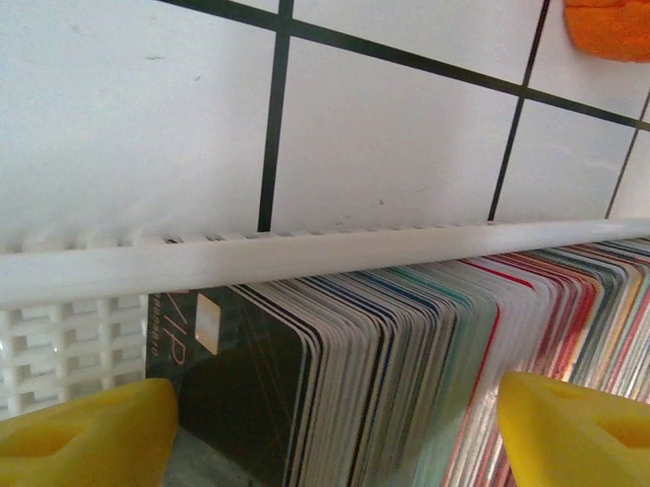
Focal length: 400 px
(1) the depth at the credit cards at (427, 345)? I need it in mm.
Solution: 76 mm.
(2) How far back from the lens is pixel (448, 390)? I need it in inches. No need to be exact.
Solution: 3 in.
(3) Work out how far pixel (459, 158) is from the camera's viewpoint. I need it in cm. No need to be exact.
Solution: 14 cm.
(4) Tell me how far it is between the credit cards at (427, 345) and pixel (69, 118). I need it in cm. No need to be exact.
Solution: 9 cm.
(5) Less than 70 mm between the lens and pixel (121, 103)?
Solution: No.
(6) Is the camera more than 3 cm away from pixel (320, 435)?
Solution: Yes.
